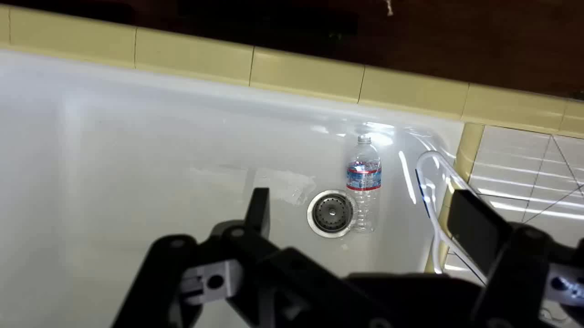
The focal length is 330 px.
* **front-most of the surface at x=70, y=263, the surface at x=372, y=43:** The surface at x=70, y=263.
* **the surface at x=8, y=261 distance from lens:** 0.58 meters.
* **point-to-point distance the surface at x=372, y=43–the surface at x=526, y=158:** 0.97 meters.
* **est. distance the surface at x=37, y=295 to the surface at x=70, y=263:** 0.08 meters.
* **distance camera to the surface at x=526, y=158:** 0.52 meters.
